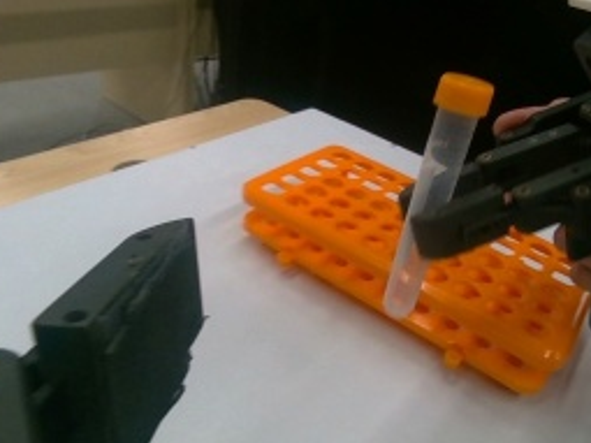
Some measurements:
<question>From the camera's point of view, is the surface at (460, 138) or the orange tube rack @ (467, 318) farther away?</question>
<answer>The orange tube rack @ (467, 318)</answer>
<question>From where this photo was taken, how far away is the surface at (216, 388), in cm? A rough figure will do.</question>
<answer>28 centimeters</answer>
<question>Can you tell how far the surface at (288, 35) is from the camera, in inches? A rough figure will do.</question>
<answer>58 inches</answer>
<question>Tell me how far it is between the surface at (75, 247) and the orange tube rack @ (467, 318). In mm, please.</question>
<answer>272 millimeters</answer>
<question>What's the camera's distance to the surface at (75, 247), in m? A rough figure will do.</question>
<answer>0.37 meters</answer>
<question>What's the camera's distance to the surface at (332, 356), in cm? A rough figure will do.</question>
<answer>31 centimeters</answer>
